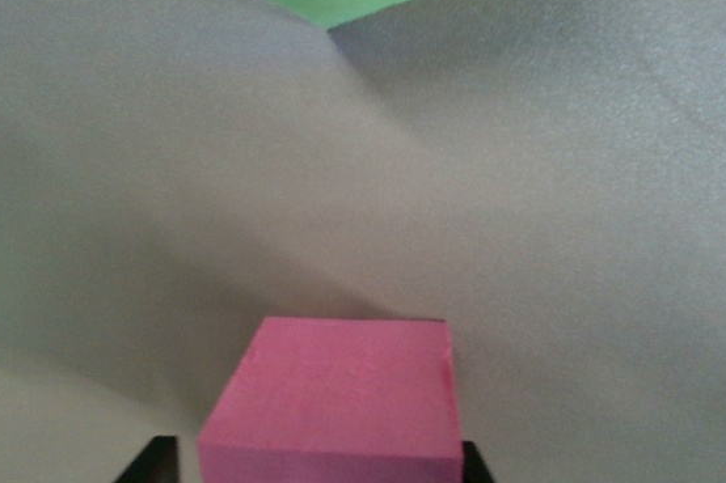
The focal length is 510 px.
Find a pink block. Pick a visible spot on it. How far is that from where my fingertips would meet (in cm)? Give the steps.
Where the fingertips would meet: at (314, 471), depth ≈ 16.4 cm
Pink block: at (329, 447), depth ≈ 10.7 cm
Ahead = object depth - fingertip depth = 10.7 - 16.4 = -5.7 cm
Right of the fingertips ≈ 0.7 cm
Down from the fingertips ≈ -2.7 cm
Distance = √(ahead² + right² + down²) = √((-5.7)² + 0.7² + (-2.7)²) = 6.3 cm
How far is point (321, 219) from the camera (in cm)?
15.0
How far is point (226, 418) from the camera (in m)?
0.116
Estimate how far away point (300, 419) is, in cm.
11.5
